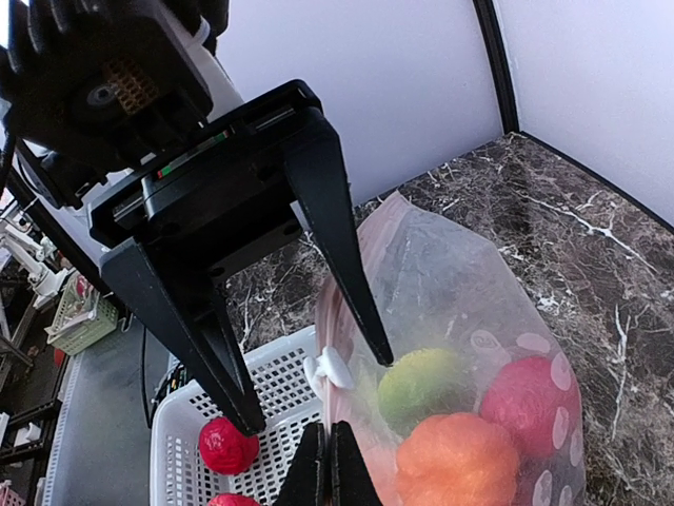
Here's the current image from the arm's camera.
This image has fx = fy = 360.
Along the camera's viewing axis, the surface at x=510, y=121 is 0.709 metres out.
The estimated depth of the surface at x=552, y=410 from the camera is 0.188 metres.
The surface at x=71, y=431 has a depth from the camera of 0.571 metres.
The surface at x=140, y=179 sits 0.120 metres from the camera.
The photo places the surface at x=345, y=286 at a depth of 0.109 metres.
Looking through the camera, the surface at x=252, y=185 is about 0.123 metres away.
The surface at x=172, y=446 has a depth from the camera of 0.354 metres.
